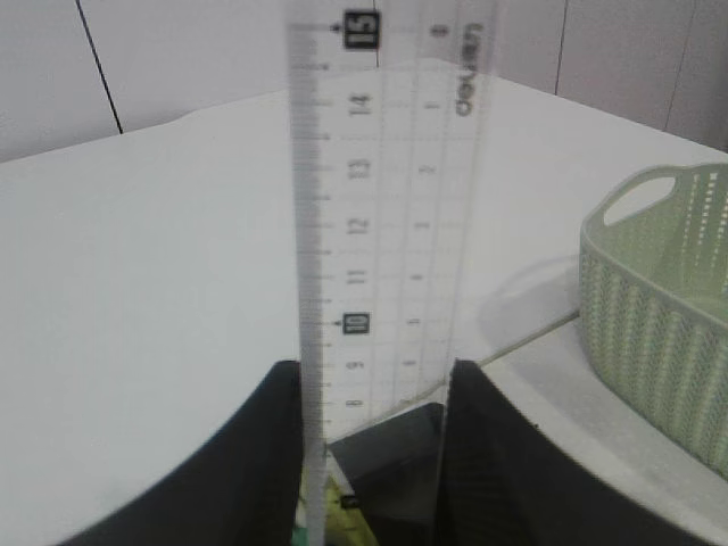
Question: farther from camera: pixel <513, 480> or pixel <619, 125>?
Answer: Pixel <619, 125>

Question: Pixel <646, 317> closer than pixel <245, 141>?
Answer: Yes

Question: quick check: pixel <112, 38> or pixel <61, 261> closer to cam?
Answer: Pixel <61, 261>

Question: Work out how far pixel <473, 385> is from the camera's viewpoint. Roughly is fine.
Answer: Approx. 10 cm

Question: Can you measure pixel <245, 141> to pixel <513, 480>? Roughly is fine.
Answer: Approx. 63 cm

Question: How far apart, point to point, are pixel <646, 317> and pixel <112, 38>? Roughly is fine.
Answer: Approx. 65 cm

Question: Judging from the image, how far is pixel <473, 385> from pixel <61, 261>? Roughly is fine.
Answer: Approx. 46 cm

